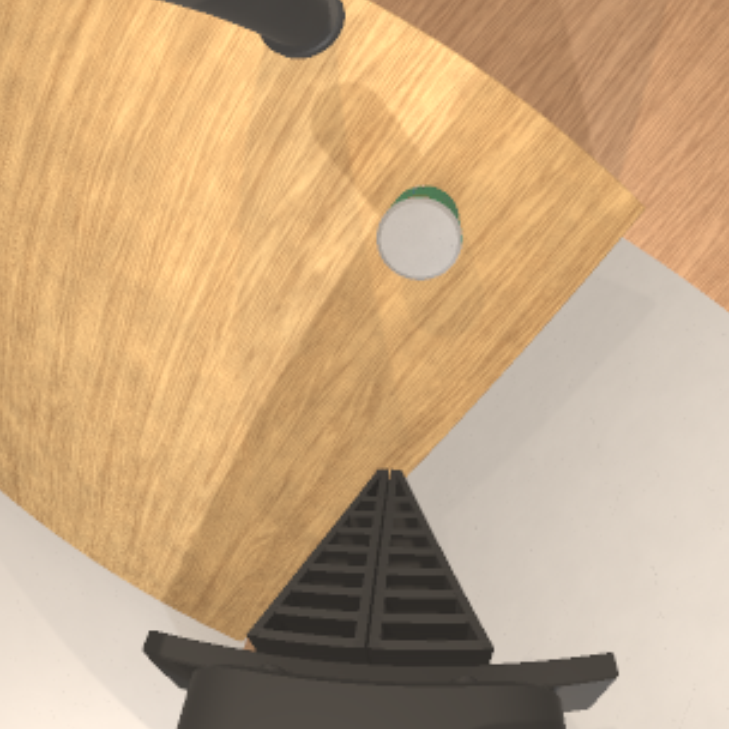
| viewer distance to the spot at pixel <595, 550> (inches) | 24.5 |
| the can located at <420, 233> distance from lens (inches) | 14.8 |
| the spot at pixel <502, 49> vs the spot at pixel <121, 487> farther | spot at pixel <502, 49> |
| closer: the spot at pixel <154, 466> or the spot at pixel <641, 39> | spot at pixel <154, 466> |
